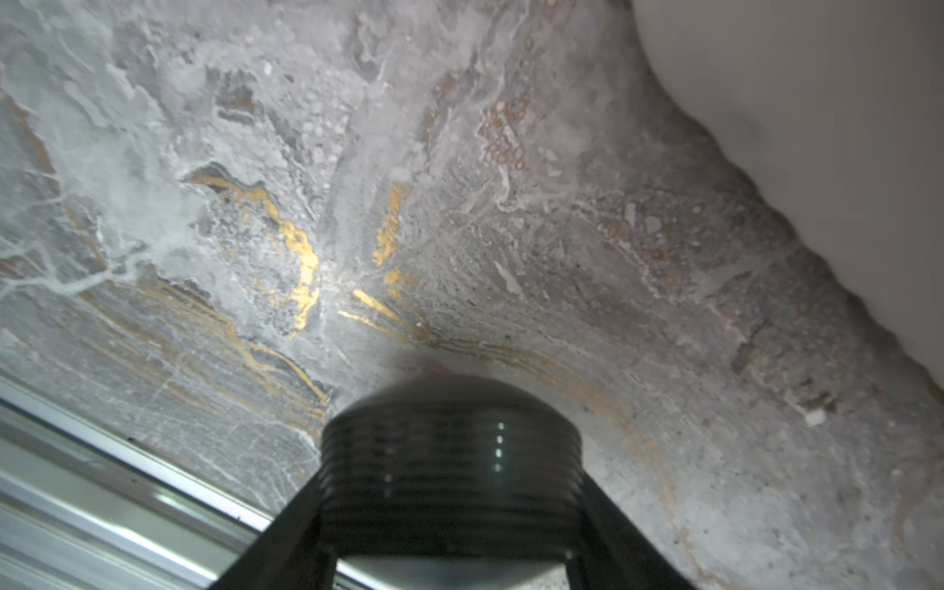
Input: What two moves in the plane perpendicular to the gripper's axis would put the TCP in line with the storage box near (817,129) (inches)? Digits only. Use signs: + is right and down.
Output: 3.7, -3.3
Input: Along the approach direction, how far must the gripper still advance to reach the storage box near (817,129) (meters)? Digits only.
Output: 0.033
